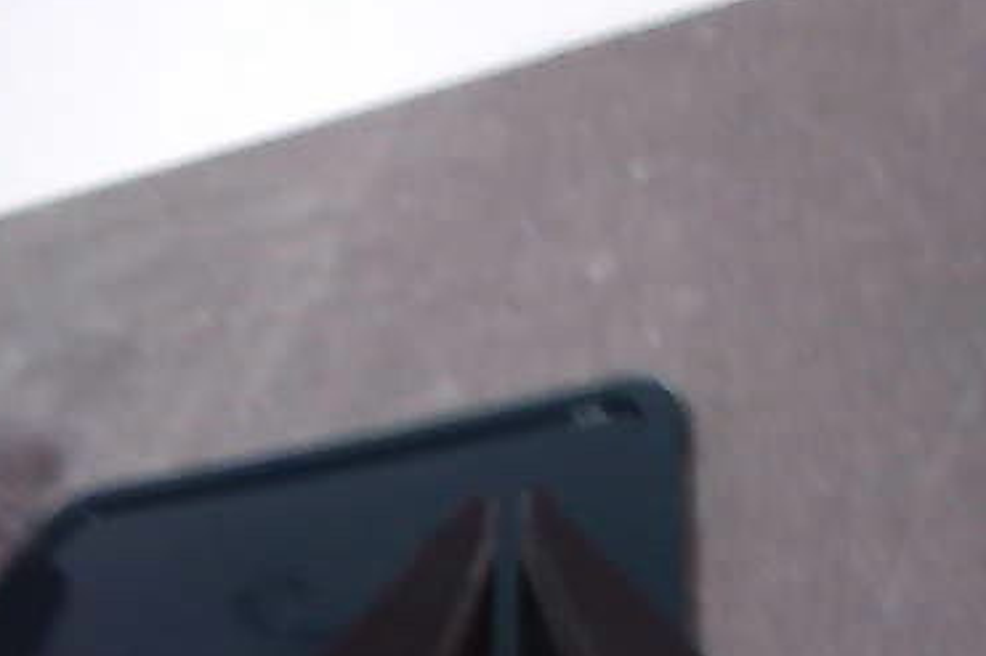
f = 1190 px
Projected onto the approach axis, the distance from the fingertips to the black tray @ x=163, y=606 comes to 239 mm.
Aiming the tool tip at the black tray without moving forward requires 117 mm left and 198 mm down.
